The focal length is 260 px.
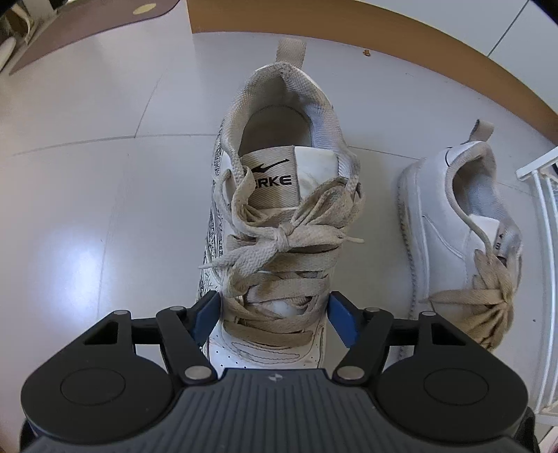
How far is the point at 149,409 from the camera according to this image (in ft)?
0.133

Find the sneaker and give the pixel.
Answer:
(275,223)

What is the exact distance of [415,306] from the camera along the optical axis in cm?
20.0

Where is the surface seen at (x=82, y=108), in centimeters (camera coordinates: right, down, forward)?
(-26.5, -17.6, 24.4)

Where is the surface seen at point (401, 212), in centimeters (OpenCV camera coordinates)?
(12.5, -2.3, 23.0)

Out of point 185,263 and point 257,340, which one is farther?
point 185,263

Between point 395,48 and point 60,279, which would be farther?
point 395,48

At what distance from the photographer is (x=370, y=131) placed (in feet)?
0.842

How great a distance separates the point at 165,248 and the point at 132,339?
15.3 centimetres

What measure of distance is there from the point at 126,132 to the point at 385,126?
0.298 meters

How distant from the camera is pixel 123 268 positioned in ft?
0.664

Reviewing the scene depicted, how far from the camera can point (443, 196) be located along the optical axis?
0.172 m

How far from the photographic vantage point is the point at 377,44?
30.0cm

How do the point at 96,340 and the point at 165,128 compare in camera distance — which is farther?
the point at 165,128

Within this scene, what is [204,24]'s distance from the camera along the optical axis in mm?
273

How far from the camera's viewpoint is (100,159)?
0.227 metres

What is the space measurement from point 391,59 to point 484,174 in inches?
10.00

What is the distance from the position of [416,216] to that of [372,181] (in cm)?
6.0
